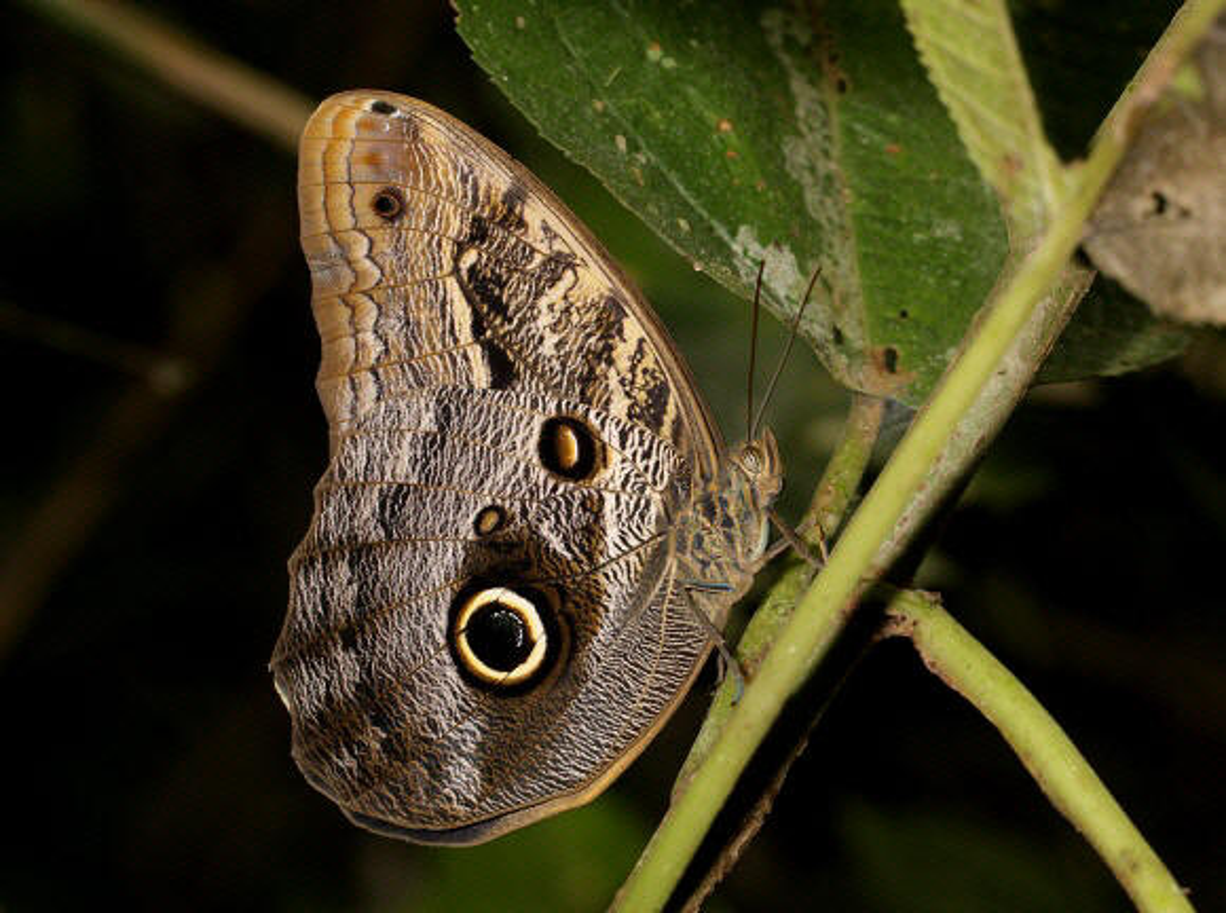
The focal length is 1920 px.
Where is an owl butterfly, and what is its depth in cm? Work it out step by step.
Pixel: (495, 491)
Endpoints: (438, 110), (527, 821)
Size in pixels = sqrt((527 - 438)^2 + (821 - 110)^2) = 717 px
Real size ≈ 9.3 cm
Distance from the camera = focal length * real size / size in pixels = 1920 * 9.3 / 717 = 24.9 cm
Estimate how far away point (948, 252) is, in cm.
23.9
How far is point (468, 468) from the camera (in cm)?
25.2
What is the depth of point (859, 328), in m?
0.24
